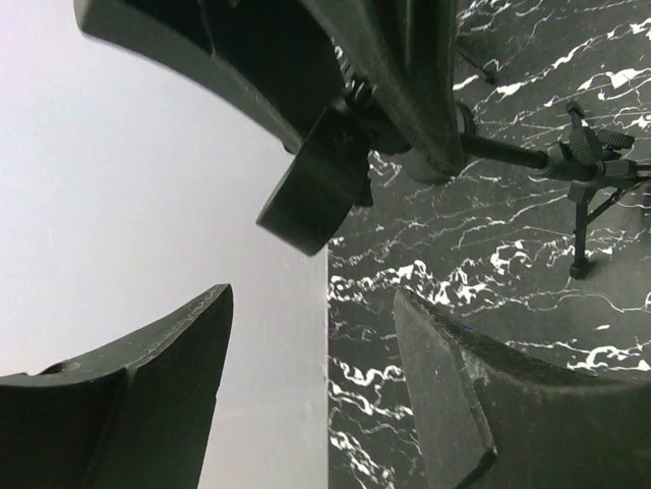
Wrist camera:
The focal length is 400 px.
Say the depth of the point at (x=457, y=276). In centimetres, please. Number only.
47.6
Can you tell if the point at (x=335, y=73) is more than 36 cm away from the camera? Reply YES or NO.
NO
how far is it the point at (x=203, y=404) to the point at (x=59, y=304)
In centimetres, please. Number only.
46.6
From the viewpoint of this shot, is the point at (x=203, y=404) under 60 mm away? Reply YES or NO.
NO
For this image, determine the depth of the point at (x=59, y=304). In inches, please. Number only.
18.9
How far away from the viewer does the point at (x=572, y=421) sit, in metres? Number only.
0.050
